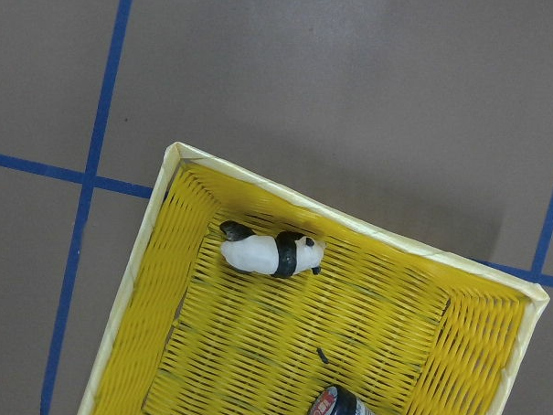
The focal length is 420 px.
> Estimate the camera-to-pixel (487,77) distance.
36.3 cm
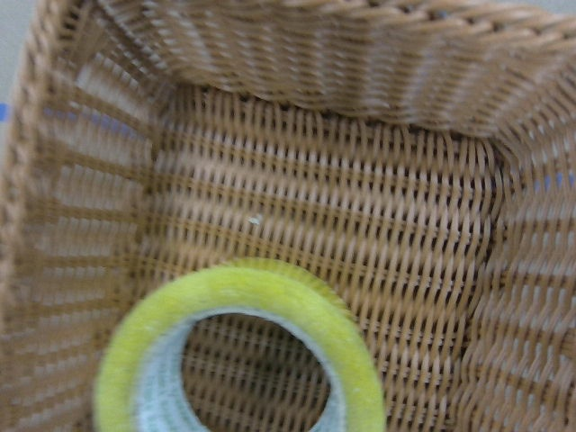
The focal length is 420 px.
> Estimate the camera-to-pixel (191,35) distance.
18.0 cm
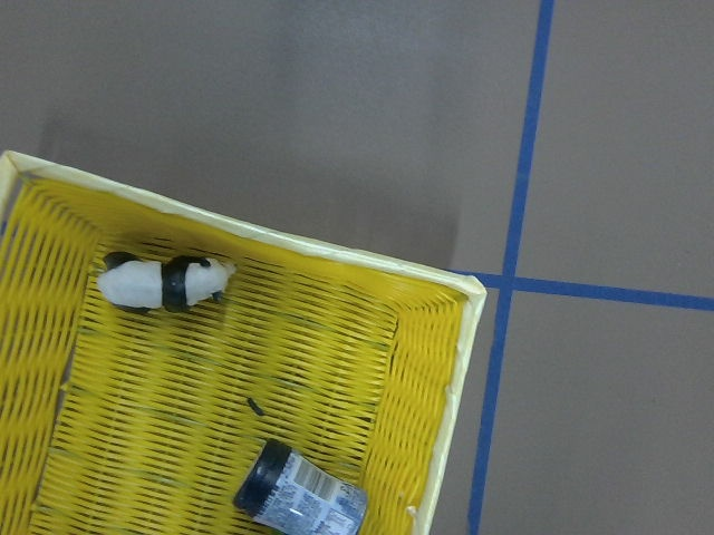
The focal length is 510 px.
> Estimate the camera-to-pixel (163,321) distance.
35.7 cm
